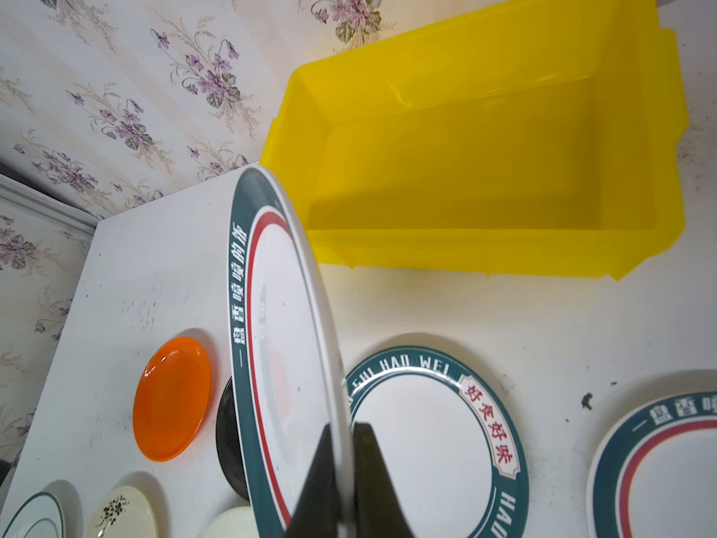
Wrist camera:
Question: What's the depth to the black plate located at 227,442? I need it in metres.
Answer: 0.352 metres

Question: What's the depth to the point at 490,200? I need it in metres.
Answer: 0.336 metres

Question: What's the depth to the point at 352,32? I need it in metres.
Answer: 0.399 metres

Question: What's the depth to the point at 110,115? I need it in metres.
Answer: 0.503 metres

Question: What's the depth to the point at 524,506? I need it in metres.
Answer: 0.233 metres

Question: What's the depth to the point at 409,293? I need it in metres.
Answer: 0.341 metres

